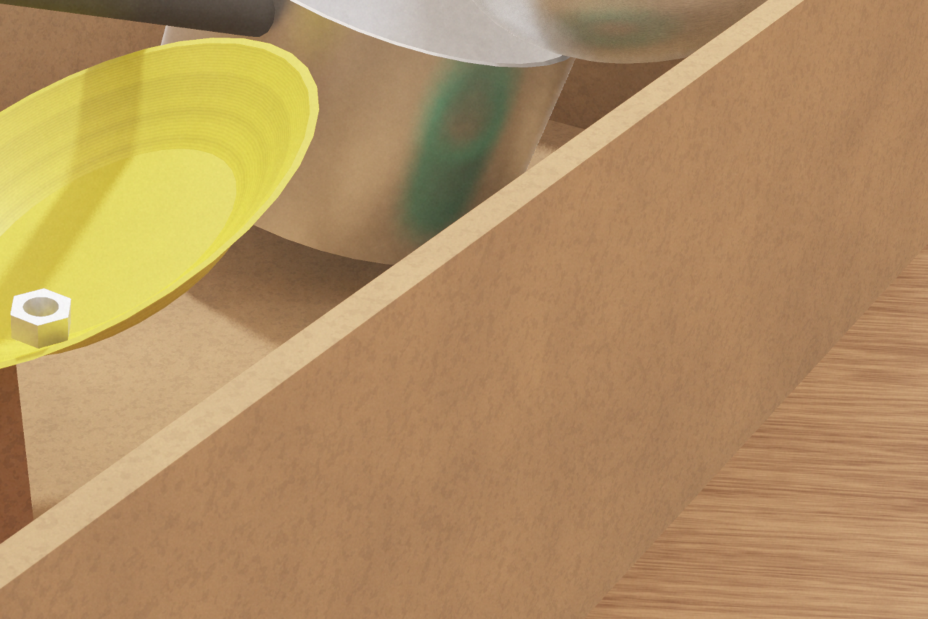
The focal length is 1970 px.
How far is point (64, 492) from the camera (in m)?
0.691
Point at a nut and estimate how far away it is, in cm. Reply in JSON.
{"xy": [40, 318], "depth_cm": 55.9}
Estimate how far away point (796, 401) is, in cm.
75.7
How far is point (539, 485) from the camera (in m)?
0.578
